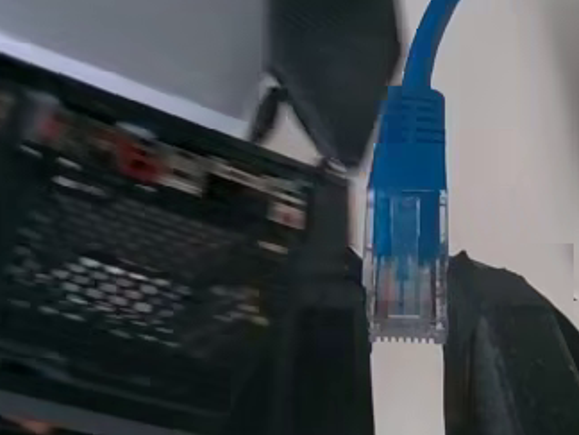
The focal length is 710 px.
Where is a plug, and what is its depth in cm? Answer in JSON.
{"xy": [406, 219], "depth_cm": 8.8}
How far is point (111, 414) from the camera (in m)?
0.270
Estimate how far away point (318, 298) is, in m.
0.082
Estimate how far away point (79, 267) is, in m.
0.304
